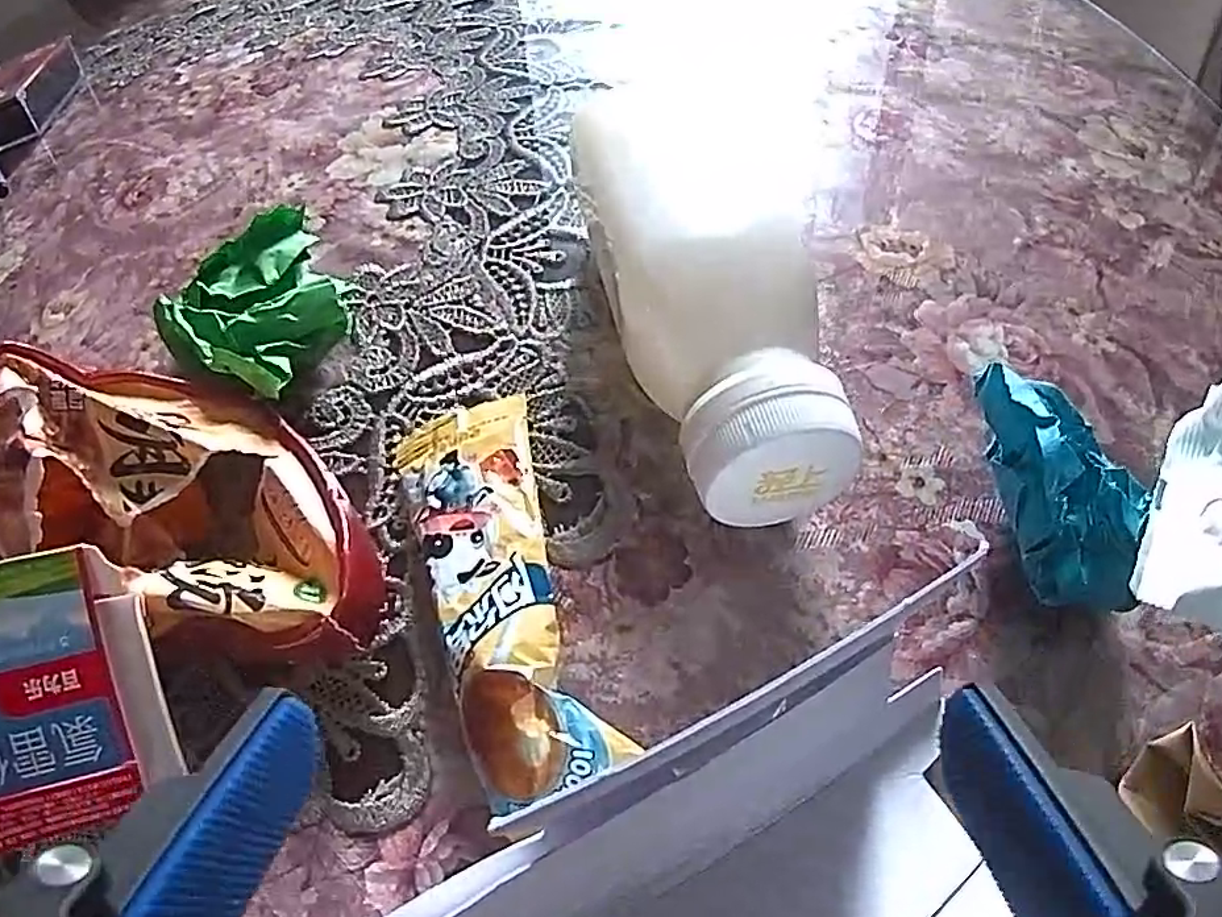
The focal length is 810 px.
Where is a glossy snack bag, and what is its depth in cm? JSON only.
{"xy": [150, 489], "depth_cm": 18.1}
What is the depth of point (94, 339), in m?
0.262
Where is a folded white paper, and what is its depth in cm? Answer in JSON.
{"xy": [693, 909], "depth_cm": 15.7}
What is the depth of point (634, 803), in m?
0.138
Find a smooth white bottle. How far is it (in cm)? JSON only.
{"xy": [703, 278], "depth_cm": 19.0}
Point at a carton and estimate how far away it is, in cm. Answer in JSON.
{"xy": [19, 698], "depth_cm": 13.9}
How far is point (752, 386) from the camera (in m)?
0.172
